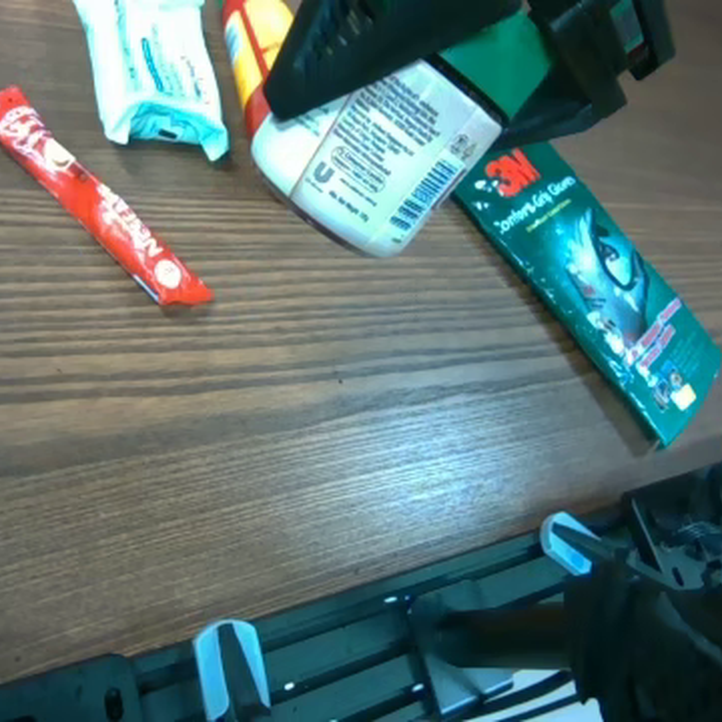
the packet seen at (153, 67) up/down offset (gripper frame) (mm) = up by 61
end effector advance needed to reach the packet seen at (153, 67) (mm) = 322
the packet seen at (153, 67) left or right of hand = left
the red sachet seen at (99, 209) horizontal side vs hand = left
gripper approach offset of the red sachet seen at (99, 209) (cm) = 25.9
